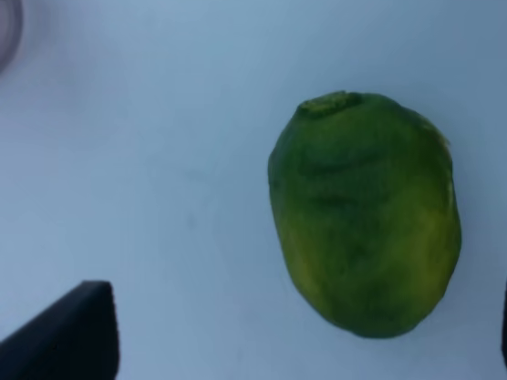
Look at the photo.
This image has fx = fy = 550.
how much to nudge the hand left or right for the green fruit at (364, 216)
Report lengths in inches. It's 0.8 in right.
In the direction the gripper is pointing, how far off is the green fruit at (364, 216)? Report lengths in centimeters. I'd say 7.0 cm.
